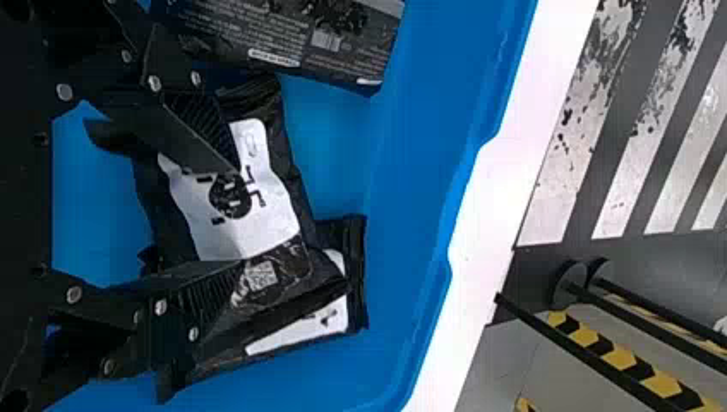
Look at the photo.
Which object, pixel [398, 290] or pixel [563, 268], has more distance to the camera?
Answer:
pixel [563, 268]
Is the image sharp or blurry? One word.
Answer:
Blurry
Let me check the distance from pixel [453, 387] to the labelled packet at [273, 229]. Measure in mm. No need to be exact.
Answer:
339 mm
For this image, determine the depth of the labelled packet at [273, 229]. Measure in mm. No need to be exact.
Answer:
202 mm
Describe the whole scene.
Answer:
A black gripper reaches into a blue bin holding several black packets, some with white labels. To the right of the bin is a white edge, and beyond it are a grey and white striped surface and a yellow and black striped strip.
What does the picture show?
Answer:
A black gripper is positioned over black and white packets in a blue bin.
